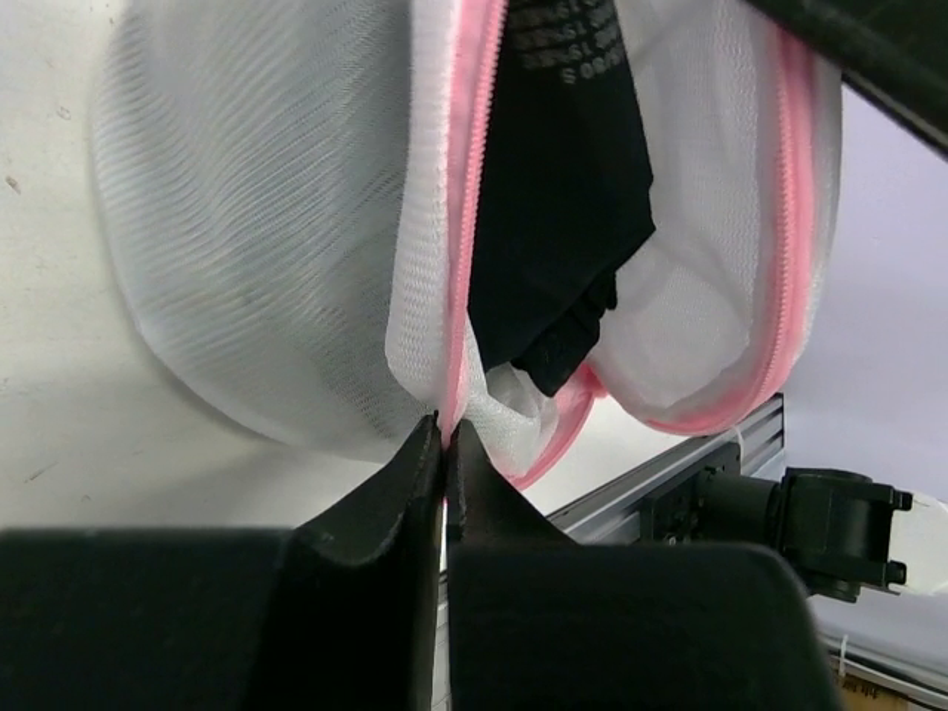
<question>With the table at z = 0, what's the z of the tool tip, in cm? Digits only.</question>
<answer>8.6</answer>
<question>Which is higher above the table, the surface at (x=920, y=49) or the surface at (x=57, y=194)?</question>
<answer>surface at (x=920, y=49)</answer>
